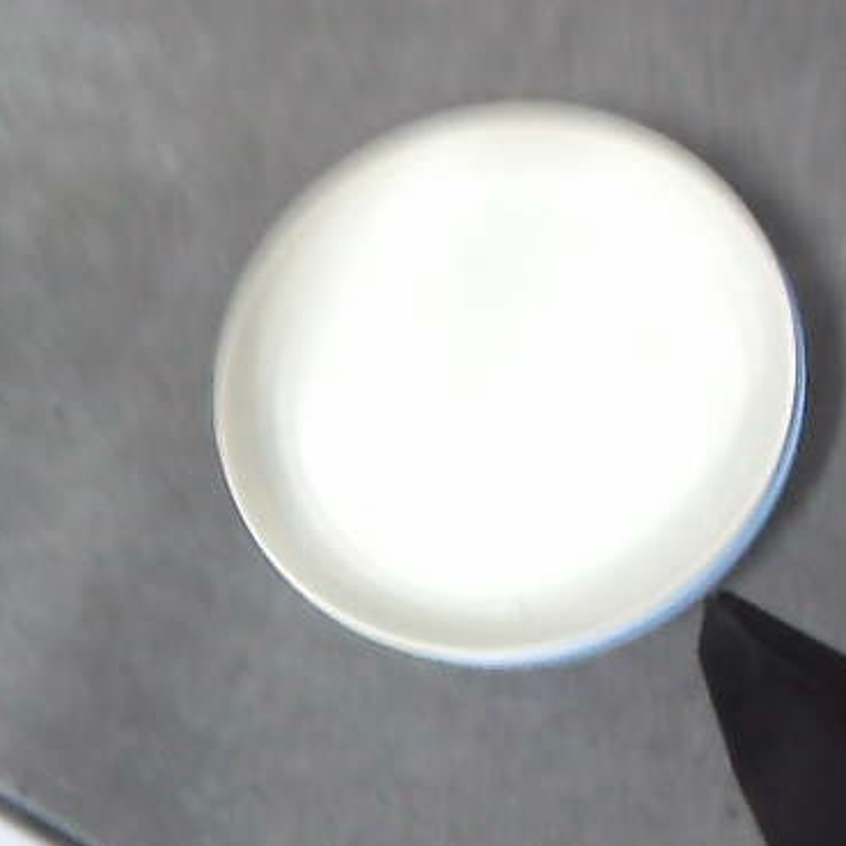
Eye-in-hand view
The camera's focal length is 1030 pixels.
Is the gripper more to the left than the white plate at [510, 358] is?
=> Yes
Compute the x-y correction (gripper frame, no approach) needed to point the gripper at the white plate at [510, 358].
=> Right 71 mm and down 61 mm
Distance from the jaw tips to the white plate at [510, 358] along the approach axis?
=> 260 mm
